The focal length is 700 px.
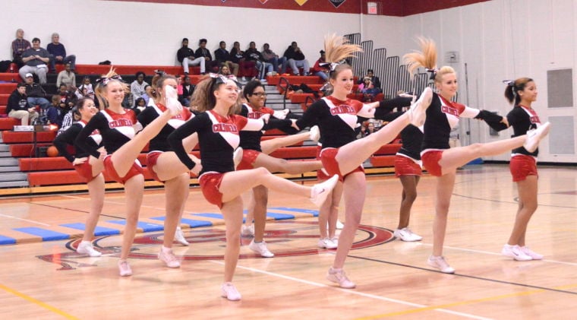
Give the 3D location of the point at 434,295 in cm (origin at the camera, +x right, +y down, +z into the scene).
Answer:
(113, 105, 542)

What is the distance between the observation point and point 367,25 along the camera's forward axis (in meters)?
26.2

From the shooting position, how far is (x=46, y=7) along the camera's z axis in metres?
20.7

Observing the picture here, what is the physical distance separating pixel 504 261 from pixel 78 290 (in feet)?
13.1

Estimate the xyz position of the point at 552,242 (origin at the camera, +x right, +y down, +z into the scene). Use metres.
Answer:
(2.93, 0.92, 7.76)

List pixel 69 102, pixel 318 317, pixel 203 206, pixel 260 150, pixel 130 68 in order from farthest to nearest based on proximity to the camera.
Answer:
pixel 130 68 → pixel 69 102 → pixel 203 206 → pixel 260 150 → pixel 318 317

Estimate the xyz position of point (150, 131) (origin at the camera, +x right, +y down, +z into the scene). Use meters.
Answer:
(-1.20, -0.25, 6.07)

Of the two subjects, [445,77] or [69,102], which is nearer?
[445,77]

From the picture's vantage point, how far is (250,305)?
5301 millimetres

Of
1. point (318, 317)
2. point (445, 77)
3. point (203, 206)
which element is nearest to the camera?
point (318, 317)

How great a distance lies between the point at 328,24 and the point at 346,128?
789 inches

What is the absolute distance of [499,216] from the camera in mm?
10234

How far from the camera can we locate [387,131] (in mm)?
5379

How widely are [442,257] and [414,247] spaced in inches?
55.6

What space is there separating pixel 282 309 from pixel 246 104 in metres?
3.07

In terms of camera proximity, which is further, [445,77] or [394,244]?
[394,244]

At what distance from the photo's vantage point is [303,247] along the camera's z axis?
8.02 metres

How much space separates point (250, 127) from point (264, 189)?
140 cm

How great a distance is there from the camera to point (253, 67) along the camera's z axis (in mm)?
22406

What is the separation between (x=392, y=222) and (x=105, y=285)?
192 inches

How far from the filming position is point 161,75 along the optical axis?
7312mm

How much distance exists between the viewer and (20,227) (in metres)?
10.1
